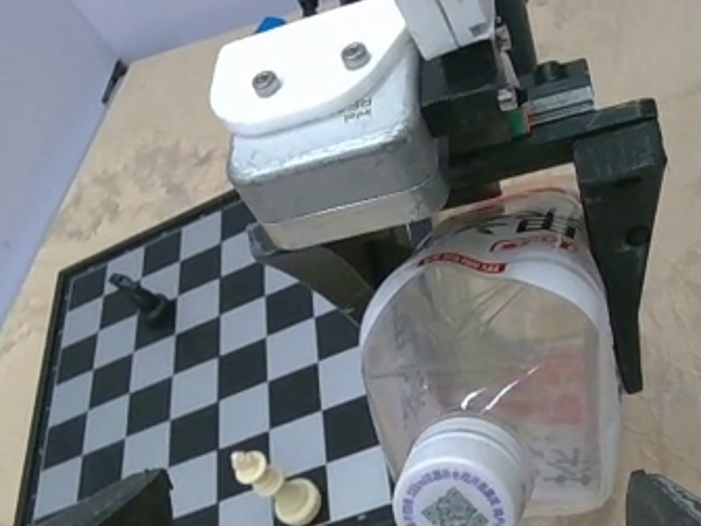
Measure the sideways offset of the bottle from the jaws.
0.9 inches to the right
Relative to the hand, does the white cap at 466,481 fall on the left or right?
right
Still short of the bottle after the jaws advance 1 inch straight ahead? Write 1 for yes and 0 for no.
1
